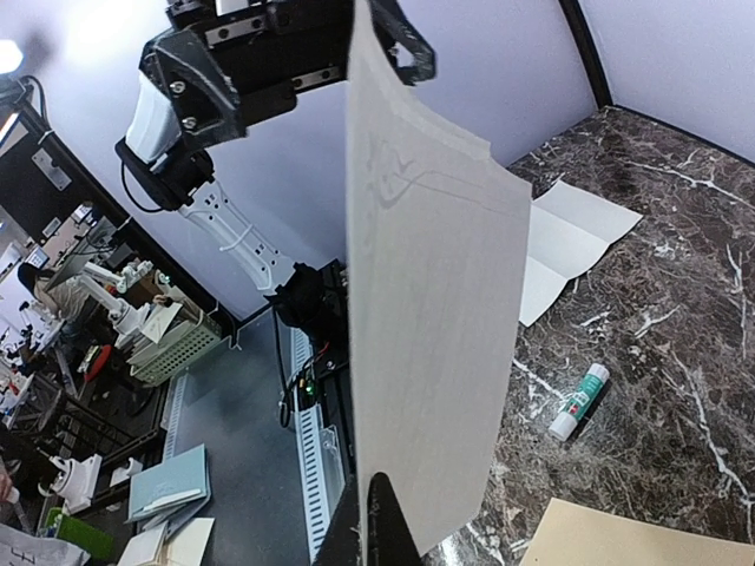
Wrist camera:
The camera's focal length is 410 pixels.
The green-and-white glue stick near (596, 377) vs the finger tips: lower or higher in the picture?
Higher
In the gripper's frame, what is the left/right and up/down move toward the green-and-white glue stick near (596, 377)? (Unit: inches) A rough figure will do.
Right 10 inches and down 6 inches
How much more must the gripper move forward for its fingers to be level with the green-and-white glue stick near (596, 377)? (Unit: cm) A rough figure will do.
23 centimeters
